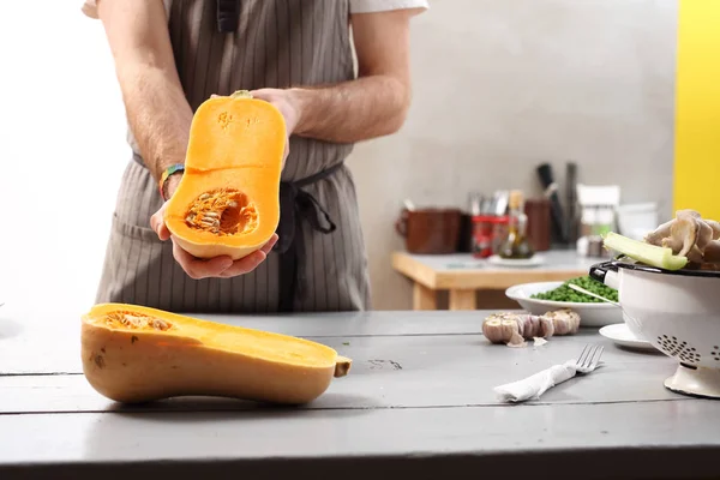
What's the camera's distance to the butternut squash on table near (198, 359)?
About 146.3 cm.
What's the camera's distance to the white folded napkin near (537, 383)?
About 151.4 cm.
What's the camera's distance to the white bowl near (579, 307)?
About 187.8 cm.
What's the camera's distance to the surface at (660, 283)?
About 149.4 cm.
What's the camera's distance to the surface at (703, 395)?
About 151.4 cm.
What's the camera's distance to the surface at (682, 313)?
About 148.3 cm.
